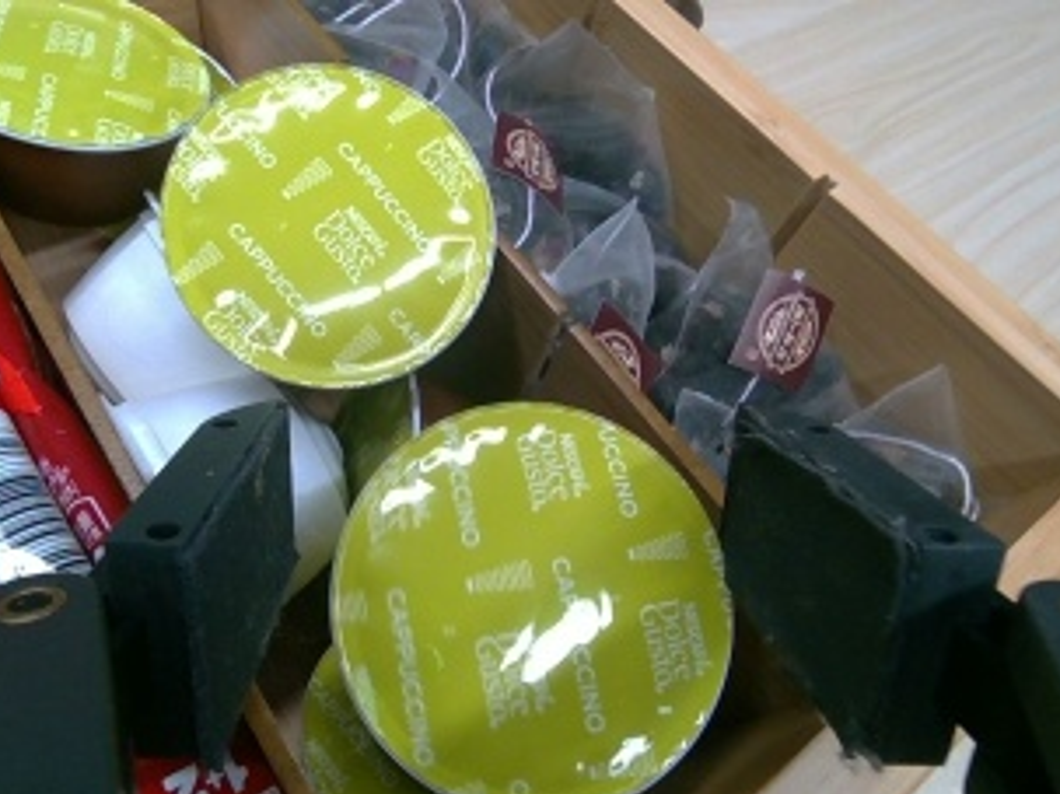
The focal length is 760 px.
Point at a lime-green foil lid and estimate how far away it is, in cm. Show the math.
Pixel: (533, 610)
Opposite edges: (334, 610), (729, 610)
Size in the image = 729 - 334 = 395 px
Physical size: about 4.6 cm
Depth = focal length * physical size / size in the image = 760 * 4.6 / 395 = 8.9 cm
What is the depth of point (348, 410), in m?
0.137
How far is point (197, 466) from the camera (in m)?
0.078
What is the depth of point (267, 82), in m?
0.123
